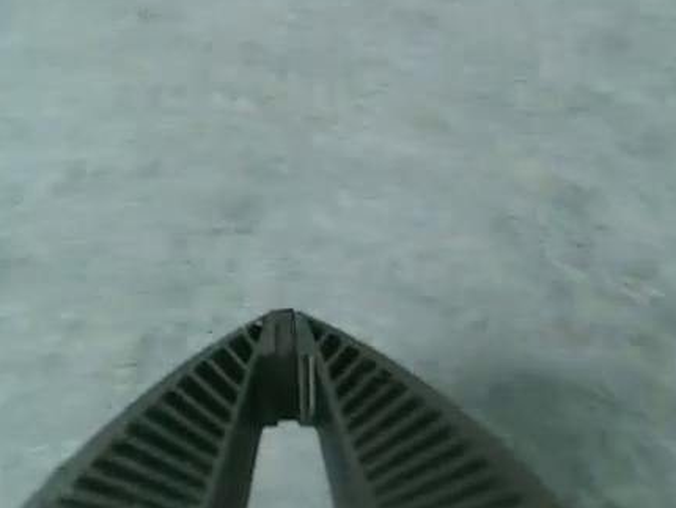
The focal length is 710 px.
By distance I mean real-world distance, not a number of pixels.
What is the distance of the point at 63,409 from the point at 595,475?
0.170 metres

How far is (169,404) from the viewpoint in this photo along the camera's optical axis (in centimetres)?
10.6

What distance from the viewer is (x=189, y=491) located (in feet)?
0.295

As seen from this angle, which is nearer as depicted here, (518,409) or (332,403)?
(332,403)

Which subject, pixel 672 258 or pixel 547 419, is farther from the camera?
pixel 672 258

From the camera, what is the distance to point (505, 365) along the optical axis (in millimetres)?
242

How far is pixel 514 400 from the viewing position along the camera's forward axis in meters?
0.237

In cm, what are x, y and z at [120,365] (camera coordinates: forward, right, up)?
(24.4, -7.4, -3.8)

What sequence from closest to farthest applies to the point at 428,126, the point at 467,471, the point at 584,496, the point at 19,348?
the point at 467,471
the point at 584,496
the point at 19,348
the point at 428,126

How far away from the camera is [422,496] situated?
0.290 feet

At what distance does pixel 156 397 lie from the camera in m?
0.106

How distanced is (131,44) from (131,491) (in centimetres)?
27.5

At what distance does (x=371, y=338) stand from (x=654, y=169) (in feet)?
0.444

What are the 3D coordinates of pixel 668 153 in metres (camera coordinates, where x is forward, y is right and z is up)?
(0.286, 0.134, 0.041)

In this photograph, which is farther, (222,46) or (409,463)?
(222,46)

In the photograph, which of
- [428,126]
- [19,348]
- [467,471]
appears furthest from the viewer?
[428,126]

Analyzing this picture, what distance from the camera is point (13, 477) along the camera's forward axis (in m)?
0.226

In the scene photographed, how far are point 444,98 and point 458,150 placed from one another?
2.9 centimetres

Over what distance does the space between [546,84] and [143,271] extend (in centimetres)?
18.6

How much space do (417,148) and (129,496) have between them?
221 millimetres

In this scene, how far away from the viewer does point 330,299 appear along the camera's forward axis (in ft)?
0.838

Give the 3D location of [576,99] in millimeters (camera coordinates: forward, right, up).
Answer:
(301, 102, 66)

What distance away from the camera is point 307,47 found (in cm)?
31.9
